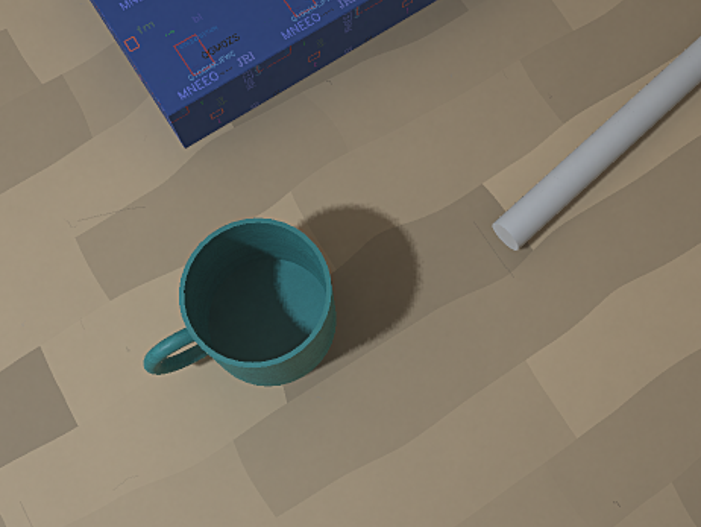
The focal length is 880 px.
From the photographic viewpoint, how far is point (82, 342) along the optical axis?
1.985ft

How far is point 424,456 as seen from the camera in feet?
1.911

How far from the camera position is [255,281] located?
0.609 metres

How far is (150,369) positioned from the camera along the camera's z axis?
1.768 feet

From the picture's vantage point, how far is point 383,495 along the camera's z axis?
57.7 centimetres

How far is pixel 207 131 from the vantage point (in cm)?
63.4

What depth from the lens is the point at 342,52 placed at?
25.58 inches

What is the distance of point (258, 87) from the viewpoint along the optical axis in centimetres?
62.1
